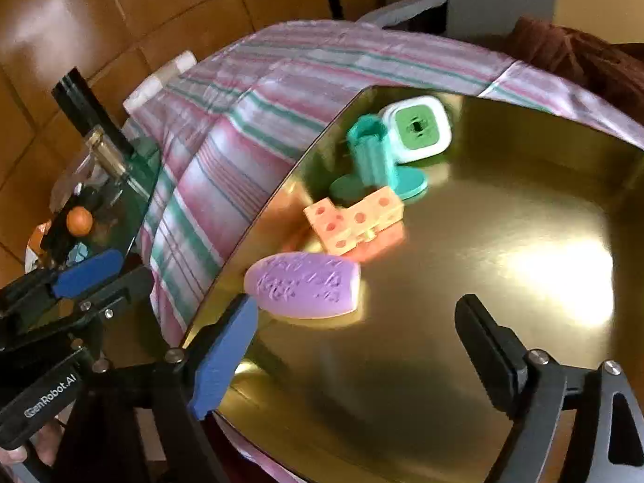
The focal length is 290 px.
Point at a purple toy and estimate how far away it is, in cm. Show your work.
Pixel: (299, 285)
Edge pixels: (302, 252), (302, 318)
Size in the image = 318 - 252 = 66 px
Real size ≈ 4.0 cm
Distance = focal length × real size / size in the image = 290 × 4.0 / 66 = 17.6 cm
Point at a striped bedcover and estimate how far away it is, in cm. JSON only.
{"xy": [231, 125], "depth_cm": 35.5}
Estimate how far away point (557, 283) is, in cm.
16.3
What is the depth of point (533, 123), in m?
0.202
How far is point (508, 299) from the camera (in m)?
0.167
